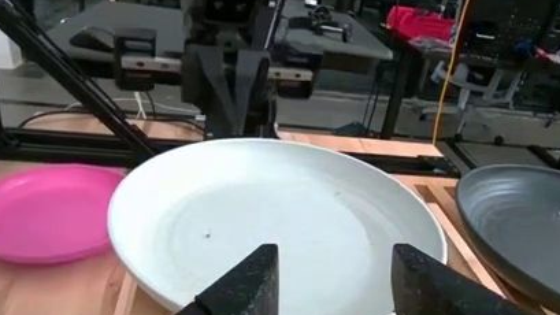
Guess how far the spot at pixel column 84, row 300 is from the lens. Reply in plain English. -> Seen from the camera, the spot at pixel column 84, row 300 lies at a depth of 17.0 inches.
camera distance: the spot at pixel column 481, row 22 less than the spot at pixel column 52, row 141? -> No
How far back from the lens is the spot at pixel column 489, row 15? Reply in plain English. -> The camera sees the spot at pixel column 489, row 15 at a depth of 84.1 inches.
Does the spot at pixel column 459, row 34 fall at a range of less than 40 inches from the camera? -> No
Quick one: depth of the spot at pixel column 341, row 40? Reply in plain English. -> The z-distance from the camera to the spot at pixel column 341, row 40 is 41.4 inches.
